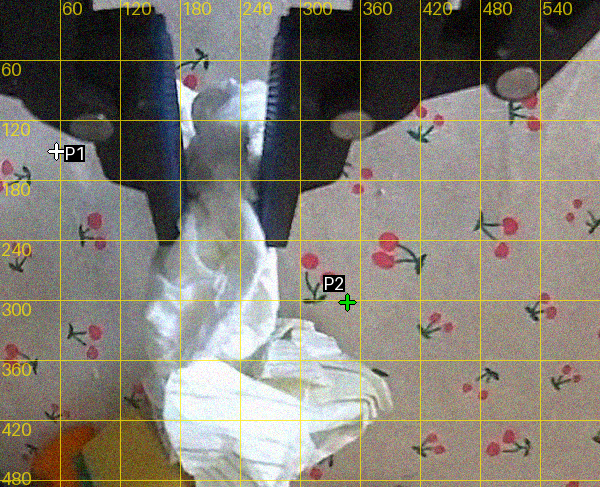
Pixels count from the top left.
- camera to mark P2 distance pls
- The depth is 182 millimetres.
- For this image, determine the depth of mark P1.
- 179 millimetres from the camera.
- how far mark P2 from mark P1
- roughly 116 millimetres
